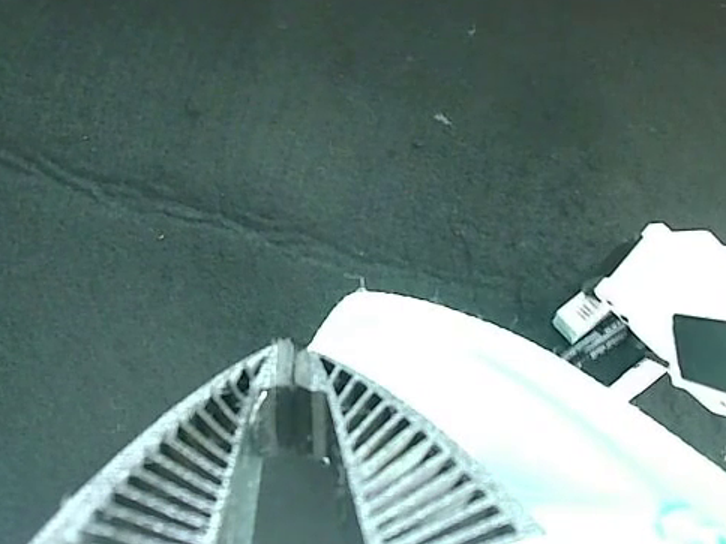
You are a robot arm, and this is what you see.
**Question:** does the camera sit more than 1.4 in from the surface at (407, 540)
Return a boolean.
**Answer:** True

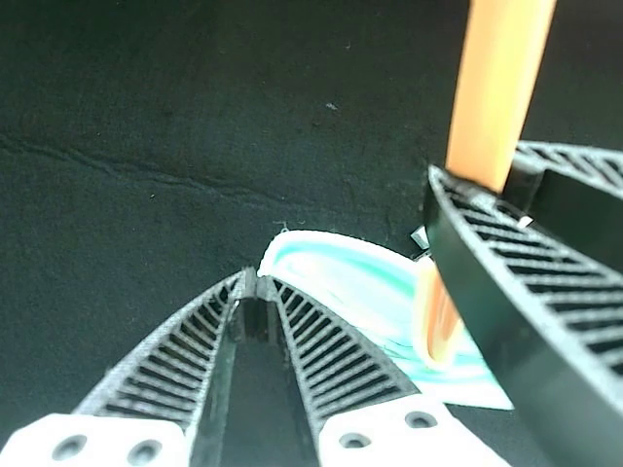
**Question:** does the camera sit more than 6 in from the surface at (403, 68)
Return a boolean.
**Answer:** True

